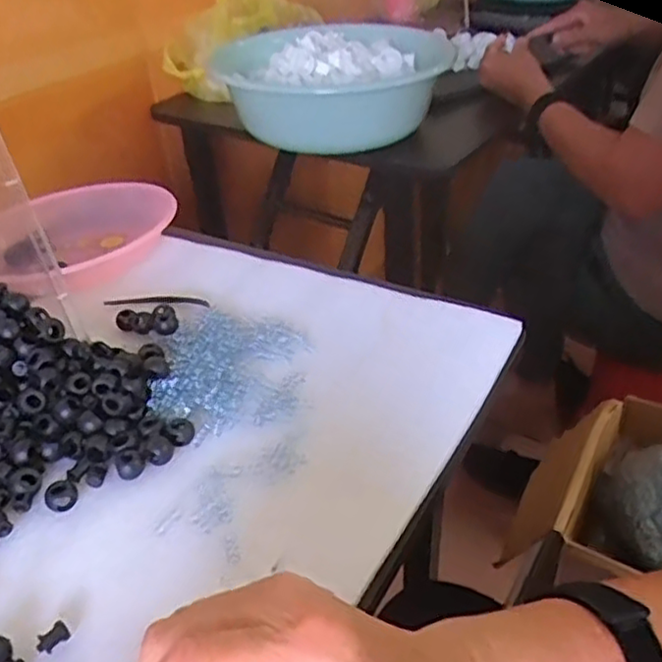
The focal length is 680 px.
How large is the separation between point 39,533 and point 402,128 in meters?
0.56

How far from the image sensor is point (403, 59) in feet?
2.68

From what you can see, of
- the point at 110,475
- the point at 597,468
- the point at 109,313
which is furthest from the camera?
the point at 597,468

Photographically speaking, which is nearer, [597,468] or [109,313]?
[109,313]

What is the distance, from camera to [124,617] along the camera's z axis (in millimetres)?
331

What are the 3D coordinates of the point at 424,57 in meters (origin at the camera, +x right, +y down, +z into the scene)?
(0.118, -0.345, 0.857)

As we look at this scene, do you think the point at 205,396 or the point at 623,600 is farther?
the point at 205,396

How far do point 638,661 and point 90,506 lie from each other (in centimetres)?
28.8

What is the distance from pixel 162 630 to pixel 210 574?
10.5 centimetres

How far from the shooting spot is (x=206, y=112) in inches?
39.78

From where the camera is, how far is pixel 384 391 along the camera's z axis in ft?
1.55

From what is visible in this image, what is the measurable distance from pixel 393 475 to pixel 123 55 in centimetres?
75.5

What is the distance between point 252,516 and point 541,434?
1.40 metres

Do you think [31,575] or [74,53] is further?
[74,53]

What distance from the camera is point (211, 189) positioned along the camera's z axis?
1.00 meters

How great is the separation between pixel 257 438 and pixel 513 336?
7.78 inches

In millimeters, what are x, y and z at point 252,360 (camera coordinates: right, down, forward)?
(-55, 21, 479)

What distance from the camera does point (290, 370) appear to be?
473 millimetres

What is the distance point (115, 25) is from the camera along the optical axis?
89.1 cm

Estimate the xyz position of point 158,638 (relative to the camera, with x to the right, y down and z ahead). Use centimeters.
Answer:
(-6.1, 10.9, 24.1)

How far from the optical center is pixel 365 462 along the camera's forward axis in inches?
16.34

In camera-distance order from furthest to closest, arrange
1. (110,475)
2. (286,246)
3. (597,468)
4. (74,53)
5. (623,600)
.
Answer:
(286,246) → (74,53) → (597,468) → (110,475) → (623,600)

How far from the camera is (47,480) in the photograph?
39.8 cm
